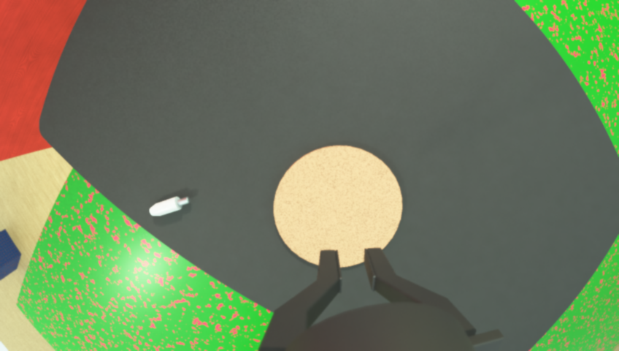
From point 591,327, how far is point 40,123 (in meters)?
0.839

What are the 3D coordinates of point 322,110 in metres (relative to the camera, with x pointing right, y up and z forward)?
(0.009, 0.048, 0.207)

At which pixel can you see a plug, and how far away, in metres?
(168,205), 0.217 metres

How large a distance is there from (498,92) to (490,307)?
8.79 inches

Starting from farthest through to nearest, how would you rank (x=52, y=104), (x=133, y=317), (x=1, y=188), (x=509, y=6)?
(x=1, y=188), (x=133, y=317), (x=52, y=104), (x=509, y=6)

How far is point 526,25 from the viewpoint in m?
0.183

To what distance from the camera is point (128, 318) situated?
10.45 inches

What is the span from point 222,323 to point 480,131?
0.985 ft

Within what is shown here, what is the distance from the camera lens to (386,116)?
0.207m

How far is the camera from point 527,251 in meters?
0.234

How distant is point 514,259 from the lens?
0.775ft

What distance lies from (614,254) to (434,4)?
427 millimetres

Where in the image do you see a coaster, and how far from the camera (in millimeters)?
[337, 204], 220 millimeters

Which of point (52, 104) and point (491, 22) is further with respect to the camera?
point (52, 104)

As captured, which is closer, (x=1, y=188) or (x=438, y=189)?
(x=438, y=189)

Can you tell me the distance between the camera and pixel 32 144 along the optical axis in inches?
19.52

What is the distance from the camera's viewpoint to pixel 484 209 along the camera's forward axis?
0.734 feet

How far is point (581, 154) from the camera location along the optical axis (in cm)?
20.8

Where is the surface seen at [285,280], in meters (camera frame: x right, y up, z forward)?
(-0.021, -0.092, 0.242)
